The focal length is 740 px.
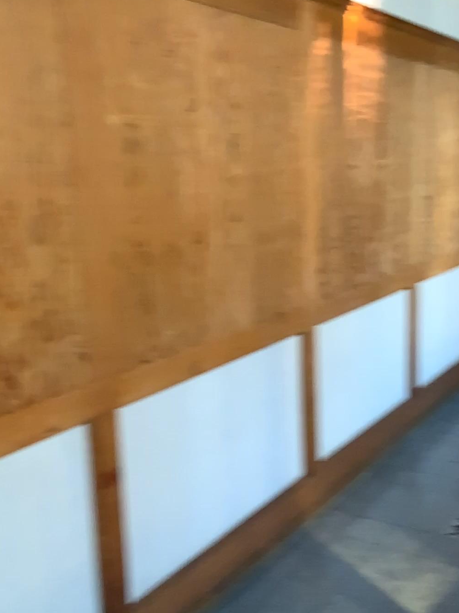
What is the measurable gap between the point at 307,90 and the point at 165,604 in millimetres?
2048

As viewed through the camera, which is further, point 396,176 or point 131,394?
point 396,176

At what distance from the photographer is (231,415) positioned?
2.80 metres

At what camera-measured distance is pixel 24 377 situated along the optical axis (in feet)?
6.24

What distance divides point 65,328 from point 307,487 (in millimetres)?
1693

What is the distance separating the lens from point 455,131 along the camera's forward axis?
4673 mm

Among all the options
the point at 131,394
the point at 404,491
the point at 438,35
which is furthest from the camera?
the point at 438,35

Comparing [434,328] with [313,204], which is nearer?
[313,204]

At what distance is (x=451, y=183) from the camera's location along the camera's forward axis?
4672 mm

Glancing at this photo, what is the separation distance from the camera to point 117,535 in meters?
2.25

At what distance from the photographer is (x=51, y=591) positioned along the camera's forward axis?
2.08 metres

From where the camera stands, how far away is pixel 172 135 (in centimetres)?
233

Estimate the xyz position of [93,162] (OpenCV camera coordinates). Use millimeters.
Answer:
(-376, -396, 2044)

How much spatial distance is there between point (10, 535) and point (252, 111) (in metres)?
1.66

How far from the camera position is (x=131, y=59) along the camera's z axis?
2143 millimetres

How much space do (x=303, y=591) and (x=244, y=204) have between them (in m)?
1.45

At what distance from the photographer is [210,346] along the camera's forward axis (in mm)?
2617

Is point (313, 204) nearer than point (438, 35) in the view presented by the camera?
Yes

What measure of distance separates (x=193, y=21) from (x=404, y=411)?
8.82 ft

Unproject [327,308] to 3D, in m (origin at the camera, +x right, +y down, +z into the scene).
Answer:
(0.45, 0.01, 3.36)

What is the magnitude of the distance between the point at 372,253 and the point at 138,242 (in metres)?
1.80

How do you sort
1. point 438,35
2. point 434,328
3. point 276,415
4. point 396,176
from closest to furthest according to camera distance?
point 276,415, point 396,176, point 438,35, point 434,328

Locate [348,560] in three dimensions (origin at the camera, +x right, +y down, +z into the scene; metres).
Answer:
(0.48, 1.01, 2.92)
